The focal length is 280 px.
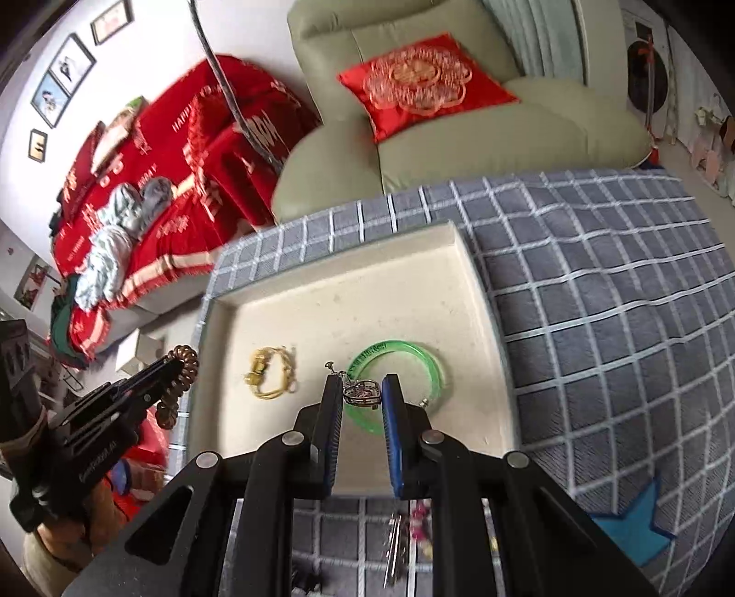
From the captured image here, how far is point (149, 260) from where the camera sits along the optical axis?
905 mm

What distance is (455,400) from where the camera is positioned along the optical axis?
0.639 ft

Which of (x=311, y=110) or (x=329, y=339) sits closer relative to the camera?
(x=329, y=339)

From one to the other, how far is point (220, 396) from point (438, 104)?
759 millimetres

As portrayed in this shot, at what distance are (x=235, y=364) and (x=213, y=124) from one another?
885mm

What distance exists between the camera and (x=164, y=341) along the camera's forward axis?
1.36 metres

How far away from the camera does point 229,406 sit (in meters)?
0.27

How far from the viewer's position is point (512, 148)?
1.408 ft

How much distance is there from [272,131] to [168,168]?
2.372ft

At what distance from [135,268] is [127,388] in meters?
1.18

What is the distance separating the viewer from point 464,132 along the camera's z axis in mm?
497

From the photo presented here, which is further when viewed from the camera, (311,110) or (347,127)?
(311,110)

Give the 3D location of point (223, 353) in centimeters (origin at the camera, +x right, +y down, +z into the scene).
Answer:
(-16.3, 4.8, 30.8)

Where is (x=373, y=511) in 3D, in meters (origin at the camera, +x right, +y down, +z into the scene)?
(0.010, 0.149, 0.175)

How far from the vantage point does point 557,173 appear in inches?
9.96

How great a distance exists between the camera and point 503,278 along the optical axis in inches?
8.90

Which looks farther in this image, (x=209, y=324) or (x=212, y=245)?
(x=212, y=245)

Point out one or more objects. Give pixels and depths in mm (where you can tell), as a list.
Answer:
- red-draped sofa [152,152]: 1013 mm
- gold bracelet [271,374]
- green bangle [400,368]
- shallow cream tray [478,294]: 206 mm
- small silver heart-shaped pendant [363,393]: 130 mm
